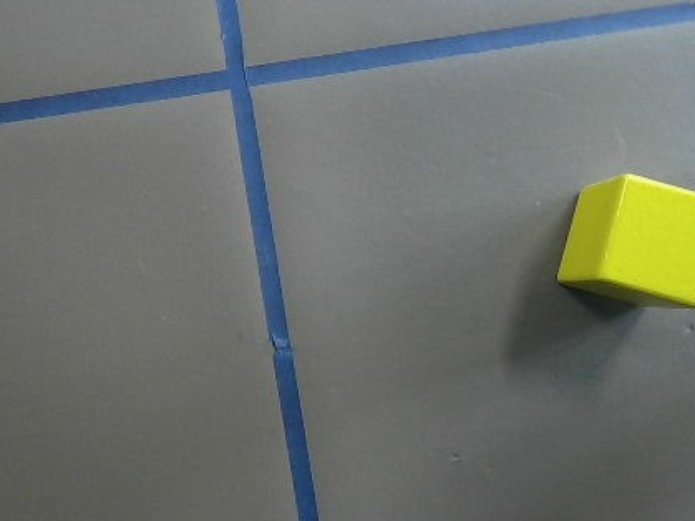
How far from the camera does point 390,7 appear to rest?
0.392 meters

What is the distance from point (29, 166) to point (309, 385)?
0.174m

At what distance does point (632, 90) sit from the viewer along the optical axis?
405 mm

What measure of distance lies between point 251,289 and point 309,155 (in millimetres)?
73

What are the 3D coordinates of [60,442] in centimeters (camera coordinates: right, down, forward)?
(-13.9, 8.8, 36.3)

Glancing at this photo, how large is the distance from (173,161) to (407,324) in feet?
0.462

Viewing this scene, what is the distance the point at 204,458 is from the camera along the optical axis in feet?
1.217

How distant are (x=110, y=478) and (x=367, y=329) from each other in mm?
146

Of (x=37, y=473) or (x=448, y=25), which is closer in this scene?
(x=37, y=473)

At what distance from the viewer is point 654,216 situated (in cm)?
35.1

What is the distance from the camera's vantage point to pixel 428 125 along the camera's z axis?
0.392 m

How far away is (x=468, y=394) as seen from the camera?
0.388m

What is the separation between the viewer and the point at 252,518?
0.372 m

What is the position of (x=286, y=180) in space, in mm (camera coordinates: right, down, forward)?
(-30, -40, 382)

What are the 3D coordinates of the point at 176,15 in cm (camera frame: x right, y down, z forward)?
(-8.4, -12.1, 37.9)

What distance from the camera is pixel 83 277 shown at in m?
0.368

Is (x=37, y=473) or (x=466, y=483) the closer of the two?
(x=37, y=473)

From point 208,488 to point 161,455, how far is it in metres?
0.028

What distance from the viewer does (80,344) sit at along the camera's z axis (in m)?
0.366

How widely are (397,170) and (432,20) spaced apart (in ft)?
0.252
